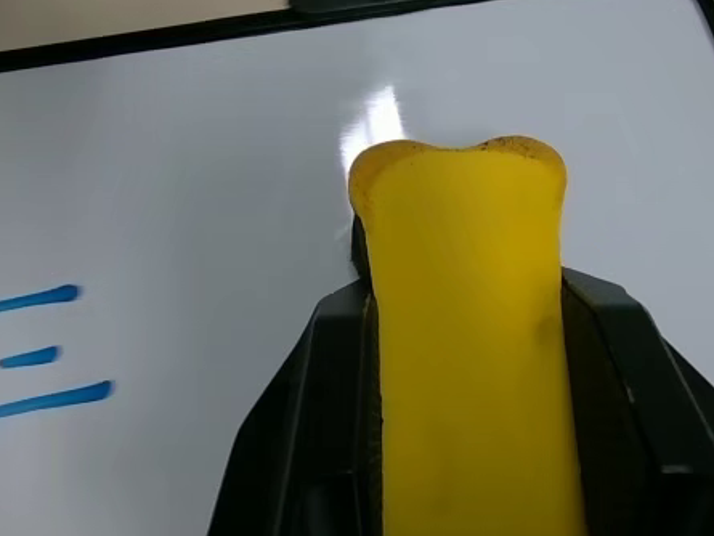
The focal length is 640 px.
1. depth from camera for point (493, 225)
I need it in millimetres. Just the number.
92
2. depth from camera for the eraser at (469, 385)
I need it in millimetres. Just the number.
85
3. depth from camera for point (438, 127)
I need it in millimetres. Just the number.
123
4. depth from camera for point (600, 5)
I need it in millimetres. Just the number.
130
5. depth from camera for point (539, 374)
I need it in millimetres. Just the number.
86
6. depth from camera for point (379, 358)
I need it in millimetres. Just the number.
85
